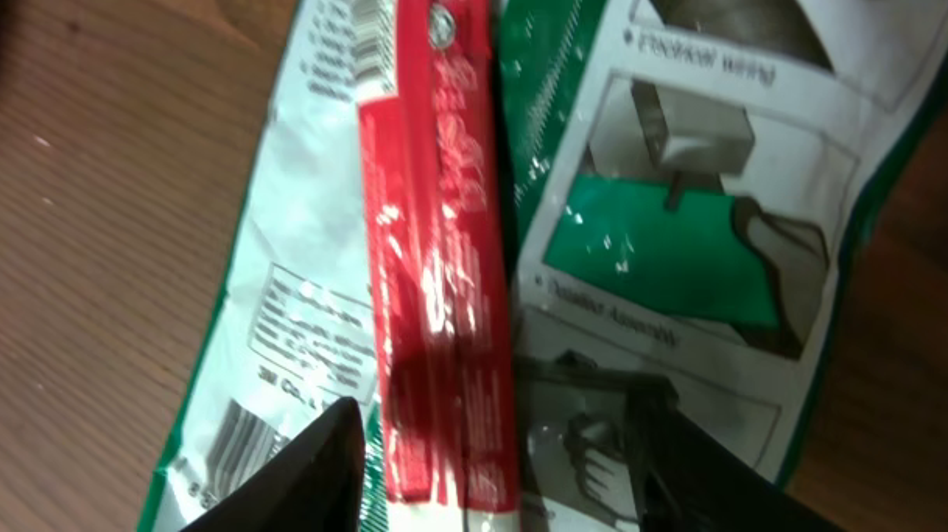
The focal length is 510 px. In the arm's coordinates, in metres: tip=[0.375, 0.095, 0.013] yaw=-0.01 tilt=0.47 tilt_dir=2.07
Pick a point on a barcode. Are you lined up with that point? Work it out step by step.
Barcode: at (372, 67)
Going straight down, the gripper lands at: (483, 428)
Offset right in the image ≈ -0.022 m
Offset up in the image ≈ 0.070 m
Image right, in the arm's axes = (cos(yaw), sin(yaw)) = (cos(-0.01), sin(-0.01)) = (1.000, -0.010)
Image up, in the arm's axes = (-sin(yaw), cos(yaw)) = (0.010, 1.000)
Move = offset right × image right + offset up × image up = -0.022 × (1.000, -0.010) + 0.070 × (0.010, 1.000) = (-0.021, 0.070) m
Goal = tip + move = (0.375, 0.095) + (-0.021, 0.070) = (0.354, 0.165) m
Distance to move = √((-0.021)² + 0.070²) = 0.073 m
Lined up (within 0.02 m)? 0.073 ≥ 0.02, so no
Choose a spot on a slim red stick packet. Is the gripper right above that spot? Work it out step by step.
Slim red stick packet: at (421, 10)
Going straight down, the gripper lands at: (483, 428)
Offset right in the image ≈ -0.011 m
Offset up in the image ≈ 0.080 m
Image right, in the arm's axes = (cos(yaw), sin(yaw)) = (cos(-0.01), sin(-0.01)) = (1.000, -0.010)
Image up, in the arm's axes = (-sin(yaw), cos(yaw)) = (0.010, 1.000)
Move = offset right × image right + offset up × image up = -0.011 × (1.000, -0.010) + 0.080 × (0.010, 1.000) = (-0.010, 0.080) m
Goal = tip + move = (0.375, 0.095) + (-0.010, 0.080) = (0.365, 0.175) m
Distance to move = √((-0.010)² + 0.080²) = 0.081 m
Lined up (within 0.02 m)? 0.081 ≥ 0.02, so no
